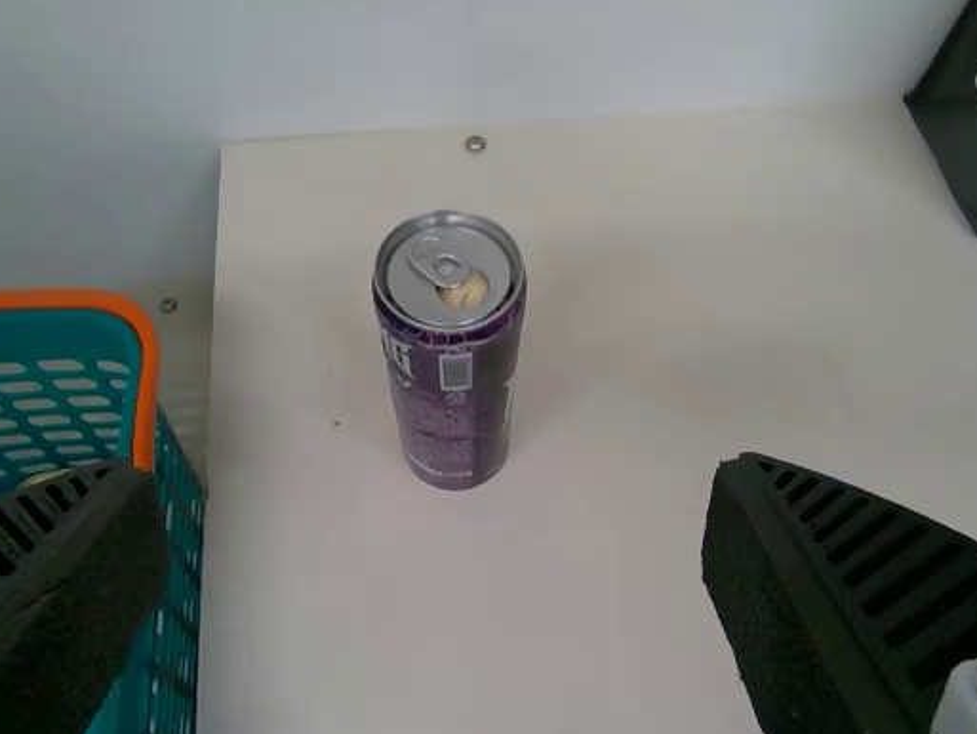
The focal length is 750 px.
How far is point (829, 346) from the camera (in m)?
0.442
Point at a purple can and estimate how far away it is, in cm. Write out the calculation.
Pixel: (452, 271)
Edge pixels: (383, 350), (517, 350)
Apparent size = 517 - 383 = 134 px
Real size ≈ 5.1 cm
Depth = focal length × real size / apparent size = 750 × 5.1 / 134 = 28.5 cm
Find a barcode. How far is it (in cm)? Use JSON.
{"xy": [456, 365], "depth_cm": 27.6}
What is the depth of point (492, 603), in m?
0.370
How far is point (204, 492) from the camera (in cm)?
43.2
